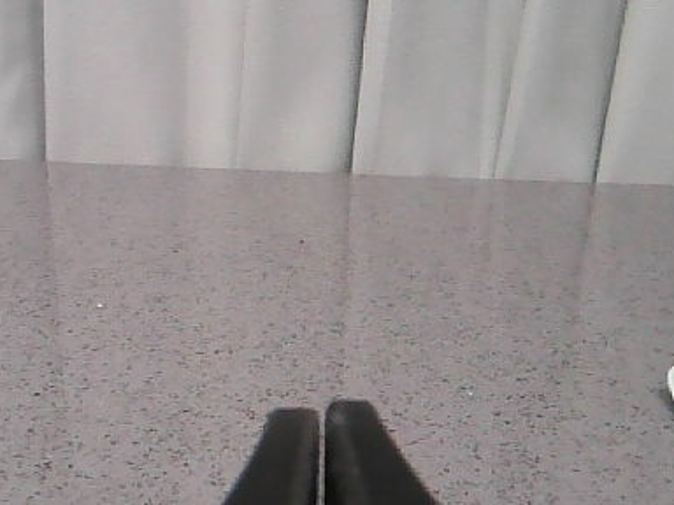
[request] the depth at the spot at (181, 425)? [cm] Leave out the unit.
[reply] 37.2
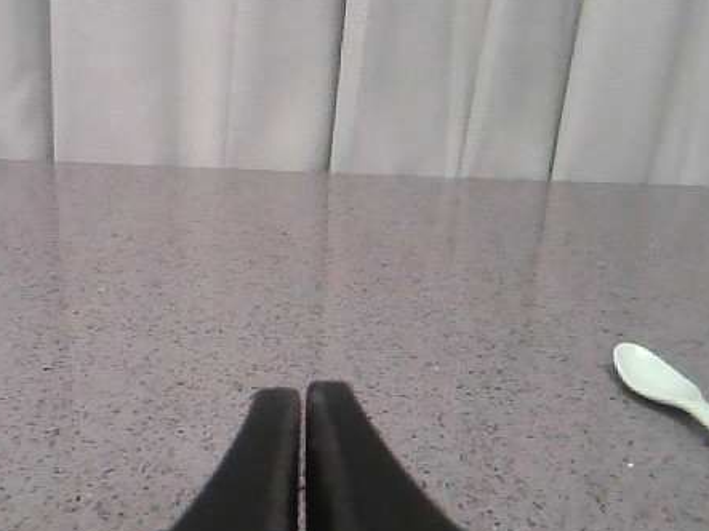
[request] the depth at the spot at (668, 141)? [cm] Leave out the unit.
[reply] 84.3
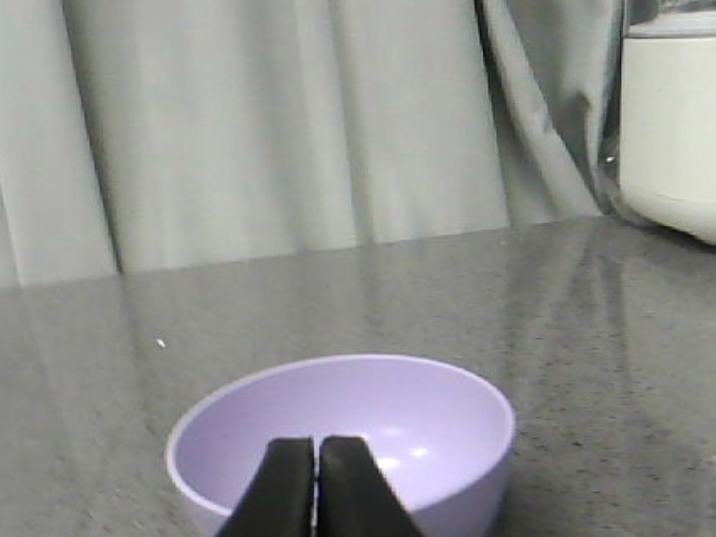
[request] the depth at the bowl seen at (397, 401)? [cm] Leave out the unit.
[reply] 37.8
